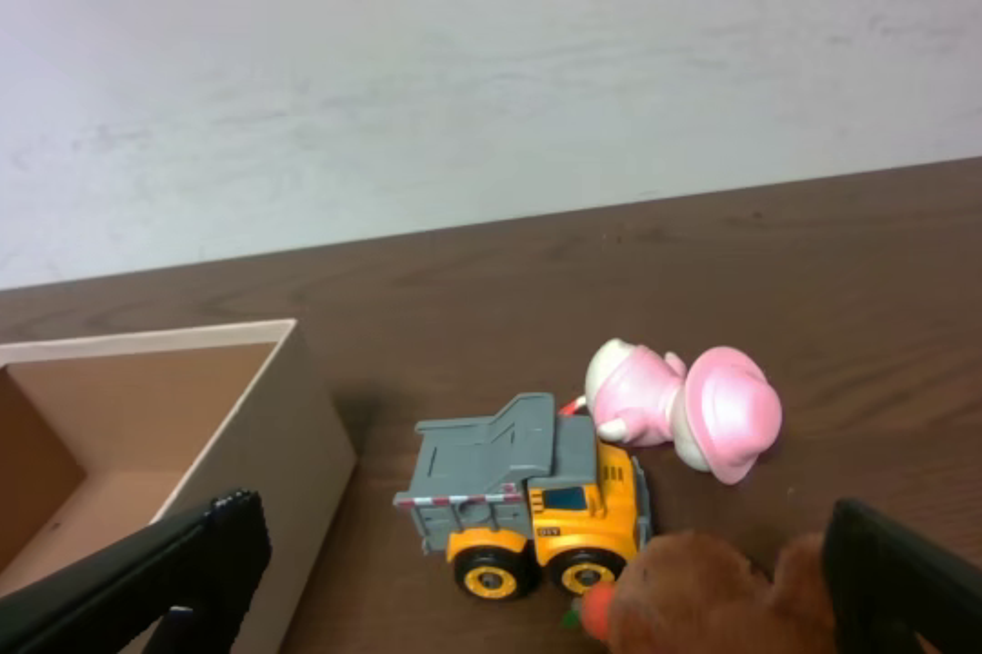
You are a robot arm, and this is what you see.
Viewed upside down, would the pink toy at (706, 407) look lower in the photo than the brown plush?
yes

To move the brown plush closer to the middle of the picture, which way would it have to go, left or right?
left

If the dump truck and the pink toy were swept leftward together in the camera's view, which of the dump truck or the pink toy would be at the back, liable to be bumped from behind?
the pink toy

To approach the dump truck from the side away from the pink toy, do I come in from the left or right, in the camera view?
left

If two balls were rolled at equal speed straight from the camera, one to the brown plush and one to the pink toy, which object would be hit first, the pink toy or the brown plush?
the brown plush

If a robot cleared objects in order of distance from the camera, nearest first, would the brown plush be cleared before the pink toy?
yes

